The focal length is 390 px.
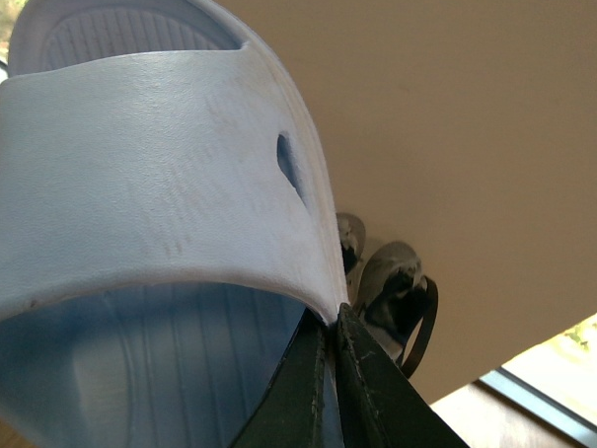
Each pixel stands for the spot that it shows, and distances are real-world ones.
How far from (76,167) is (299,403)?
62 millimetres

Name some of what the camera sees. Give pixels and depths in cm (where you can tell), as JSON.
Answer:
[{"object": "plain wall", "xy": [454, 134]}, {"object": "pale blue slide", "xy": [150, 174], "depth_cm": 7.7}]

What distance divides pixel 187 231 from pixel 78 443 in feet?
0.322

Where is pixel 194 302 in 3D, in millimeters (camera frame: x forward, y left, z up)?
(145, 38, -29)

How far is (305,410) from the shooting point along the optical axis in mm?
63

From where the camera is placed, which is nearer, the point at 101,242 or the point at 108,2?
the point at 101,242

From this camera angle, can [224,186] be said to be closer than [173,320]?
Yes

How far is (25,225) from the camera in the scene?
2.88 inches

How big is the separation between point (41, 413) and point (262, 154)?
10.7 cm

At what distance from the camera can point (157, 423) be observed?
130mm

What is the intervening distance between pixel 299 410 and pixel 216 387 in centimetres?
8.1

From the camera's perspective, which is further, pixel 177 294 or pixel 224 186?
pixel 177 294

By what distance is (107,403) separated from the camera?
5.12 inches

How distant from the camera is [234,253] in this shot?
74 millimetres

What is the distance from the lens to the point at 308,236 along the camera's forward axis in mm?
93

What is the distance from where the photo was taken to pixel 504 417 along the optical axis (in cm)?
96.1

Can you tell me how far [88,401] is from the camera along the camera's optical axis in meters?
0.128

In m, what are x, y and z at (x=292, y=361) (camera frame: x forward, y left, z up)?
(0.075, 0.001, -0.026)
